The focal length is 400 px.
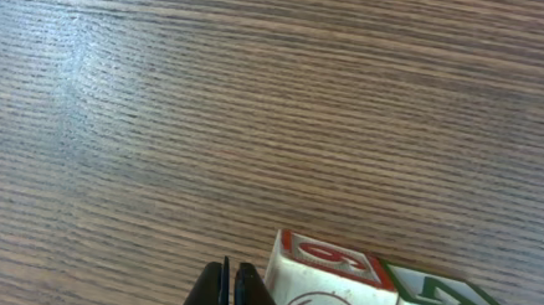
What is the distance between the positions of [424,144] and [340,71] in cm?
3.3

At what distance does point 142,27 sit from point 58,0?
1.19 inches

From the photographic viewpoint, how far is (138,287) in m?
0.130

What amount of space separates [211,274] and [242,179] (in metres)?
0.047

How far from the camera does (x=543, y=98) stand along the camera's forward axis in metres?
0.124

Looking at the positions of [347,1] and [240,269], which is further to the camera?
[347,1]

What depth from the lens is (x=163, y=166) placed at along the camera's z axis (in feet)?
0.418

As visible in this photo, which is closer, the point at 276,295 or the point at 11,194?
the point at 276,295

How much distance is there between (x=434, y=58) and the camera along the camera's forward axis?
12.3cm

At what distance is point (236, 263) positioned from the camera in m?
0.129

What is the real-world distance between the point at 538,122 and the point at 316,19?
71mm

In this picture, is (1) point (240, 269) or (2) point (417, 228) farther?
(2) point (417, 228)

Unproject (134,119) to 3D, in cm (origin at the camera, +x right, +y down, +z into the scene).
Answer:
(-4.4, -1.1, 12.6)

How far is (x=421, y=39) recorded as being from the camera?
12.3 cm

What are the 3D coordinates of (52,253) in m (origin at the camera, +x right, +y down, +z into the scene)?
(-0.074, 0.034, 0.130)

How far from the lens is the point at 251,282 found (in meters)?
0.081

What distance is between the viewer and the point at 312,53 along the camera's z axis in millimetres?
124

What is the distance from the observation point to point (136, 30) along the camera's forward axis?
0.408 ft

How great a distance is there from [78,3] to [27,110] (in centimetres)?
4.0

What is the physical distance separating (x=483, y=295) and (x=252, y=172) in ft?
0.243

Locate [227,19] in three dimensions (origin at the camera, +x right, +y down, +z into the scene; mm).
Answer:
(-14, -42, 124)
